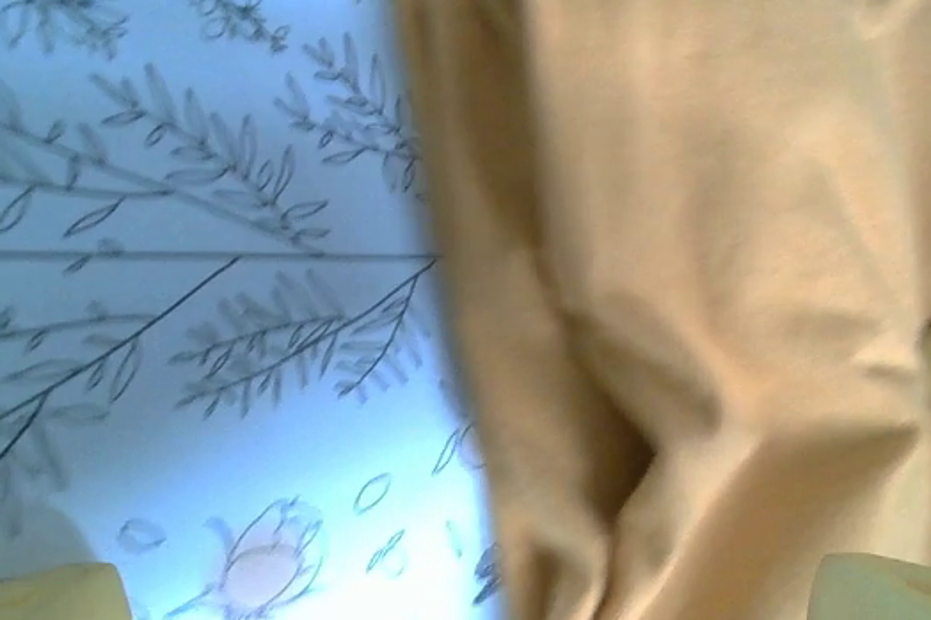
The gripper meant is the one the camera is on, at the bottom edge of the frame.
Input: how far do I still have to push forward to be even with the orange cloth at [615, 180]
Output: 56 millimeters.
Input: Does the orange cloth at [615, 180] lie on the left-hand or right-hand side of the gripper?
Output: Right.
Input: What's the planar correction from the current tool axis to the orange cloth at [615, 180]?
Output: 27 millimeters right / 43 millimeters up.
